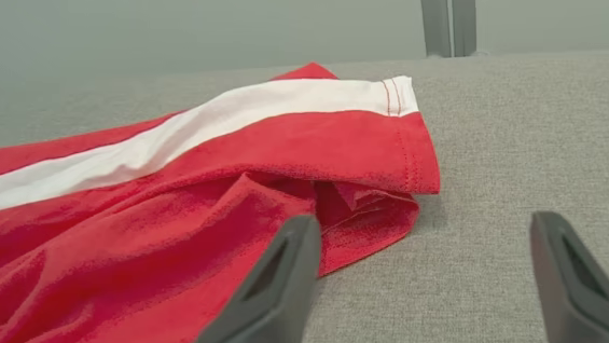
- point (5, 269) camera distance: 271 mm
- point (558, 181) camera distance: 278 mm
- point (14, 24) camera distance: 919 mm
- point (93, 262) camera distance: 245 mm
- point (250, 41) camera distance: 827 mm
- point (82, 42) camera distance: 908 mm
